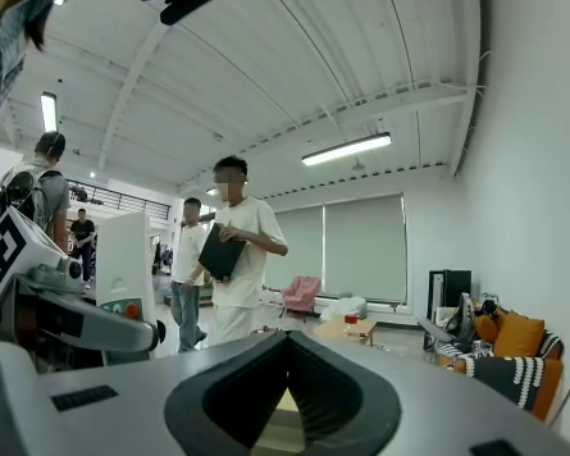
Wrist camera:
What's the z-distance of point <204, 72> from the camera? Use feet.
approximately 5.5 feet
Between point <276, 130> and point <324, 94>, what's closest to the camera?
point <324, 94>
Tell me how far into the scene point <351, 195> sits, measured from the camera. Use feet.
approximately 13.4 feet
How far into the scene is point <251, 251>, counting from the camera? Use feet.
approximately 3.6 feet
Determine the additional camera distance of point <269, 130> over point <115, 258>. Use feet.
approximately 8.3 feet
how far point <351, 195> from point <251, 251>
Use feet.
approximately 11.5 feet
I need the actual distance from point <115, 258> to point <324, 94>, not the on-screen one. Use feet.
approximately 8.1 feet
distance from point <269, 130> to point <276, 130>? Use feet.
approximately 0.3 feet
